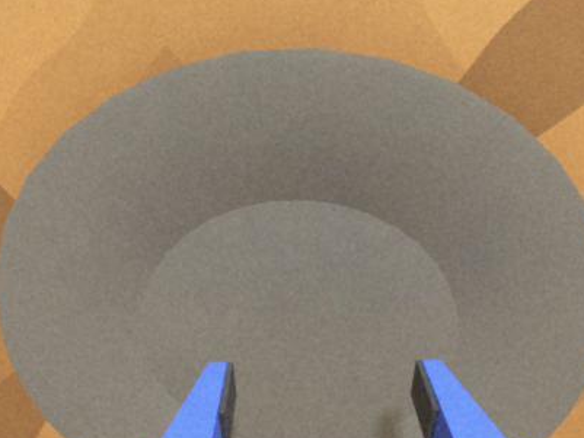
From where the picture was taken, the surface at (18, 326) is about 16 cm away.
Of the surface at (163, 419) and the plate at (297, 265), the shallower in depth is the plate at (297, 265).
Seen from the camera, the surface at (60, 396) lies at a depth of 18 cm.
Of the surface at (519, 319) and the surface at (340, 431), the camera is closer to the surface at (519, 319).
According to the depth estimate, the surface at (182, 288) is 16 cm from the camera.
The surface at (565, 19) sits 12 cm from the camera.
